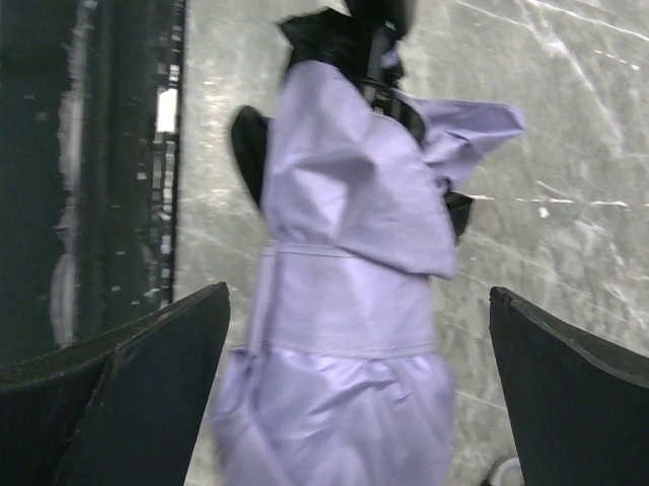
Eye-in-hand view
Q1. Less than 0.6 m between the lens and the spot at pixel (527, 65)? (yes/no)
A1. yes

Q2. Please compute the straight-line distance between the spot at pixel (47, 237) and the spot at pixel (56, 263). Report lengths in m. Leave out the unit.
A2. 0.019

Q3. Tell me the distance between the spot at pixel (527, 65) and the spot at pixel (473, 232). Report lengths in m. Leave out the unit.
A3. 0.128

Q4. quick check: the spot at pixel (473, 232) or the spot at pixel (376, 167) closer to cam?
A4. spot at pixel (376, 167)

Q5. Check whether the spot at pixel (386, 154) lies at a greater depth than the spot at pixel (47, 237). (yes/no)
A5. no

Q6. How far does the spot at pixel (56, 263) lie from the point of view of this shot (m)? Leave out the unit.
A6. 0.311

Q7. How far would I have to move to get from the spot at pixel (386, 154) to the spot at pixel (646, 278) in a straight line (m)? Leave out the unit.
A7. 0.283

